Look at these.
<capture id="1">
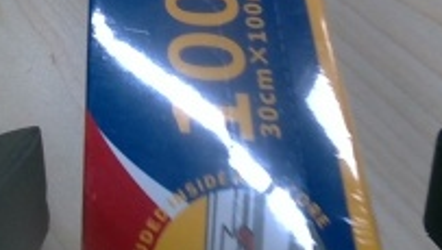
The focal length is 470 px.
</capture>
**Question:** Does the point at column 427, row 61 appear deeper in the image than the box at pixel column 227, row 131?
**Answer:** yes

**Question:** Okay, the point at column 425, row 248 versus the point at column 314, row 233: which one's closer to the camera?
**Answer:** That would be the point at column 314, row 233.

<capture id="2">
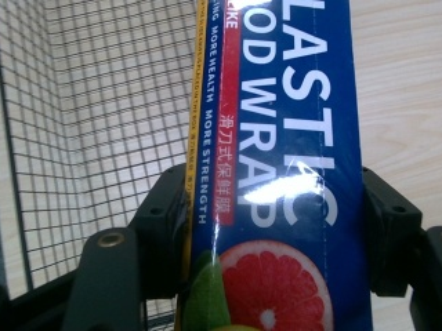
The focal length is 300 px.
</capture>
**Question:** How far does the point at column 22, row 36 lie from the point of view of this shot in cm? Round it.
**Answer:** I'd estimate 28 centimeters.

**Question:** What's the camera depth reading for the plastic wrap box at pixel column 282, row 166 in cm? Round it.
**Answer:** The camera is 8 centimeters from the plastic wrap box at pixel column 282, row 166.

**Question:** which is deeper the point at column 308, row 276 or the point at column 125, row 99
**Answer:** Looks like the point at column 125, row 99.

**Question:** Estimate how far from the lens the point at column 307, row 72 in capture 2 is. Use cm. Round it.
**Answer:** Looks like 9 centimeters.

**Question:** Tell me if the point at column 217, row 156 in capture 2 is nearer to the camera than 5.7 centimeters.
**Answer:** no

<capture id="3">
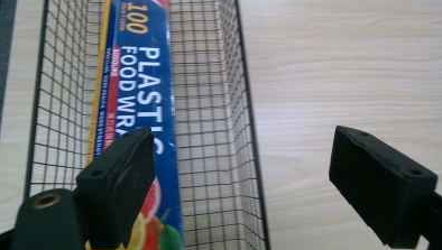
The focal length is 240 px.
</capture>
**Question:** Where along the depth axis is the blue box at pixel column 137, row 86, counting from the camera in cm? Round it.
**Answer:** 16 centimeters, roughly.

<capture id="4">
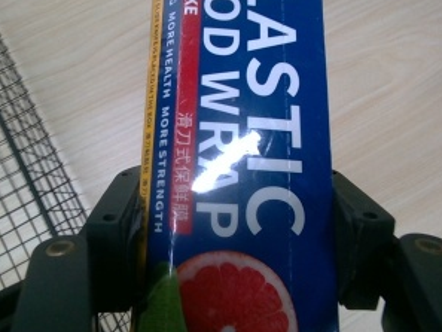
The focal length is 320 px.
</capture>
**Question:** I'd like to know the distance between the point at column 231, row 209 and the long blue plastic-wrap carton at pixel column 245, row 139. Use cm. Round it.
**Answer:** Estimated: 2 centimeters.

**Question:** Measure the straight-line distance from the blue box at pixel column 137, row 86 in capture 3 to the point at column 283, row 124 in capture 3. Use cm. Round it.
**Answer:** Around 16 centimeters, point to point.

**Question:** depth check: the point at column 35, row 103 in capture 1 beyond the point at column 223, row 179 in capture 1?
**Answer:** yes

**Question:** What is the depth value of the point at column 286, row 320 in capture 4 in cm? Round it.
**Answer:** Around 7 centimeters.

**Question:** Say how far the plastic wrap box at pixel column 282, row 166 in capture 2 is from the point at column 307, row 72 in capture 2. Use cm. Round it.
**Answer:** I'd say 3 centimeters.

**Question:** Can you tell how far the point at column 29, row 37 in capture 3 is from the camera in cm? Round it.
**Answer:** 24 centimeters.

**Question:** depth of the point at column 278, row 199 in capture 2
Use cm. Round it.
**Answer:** 8 centimeters, roughly.

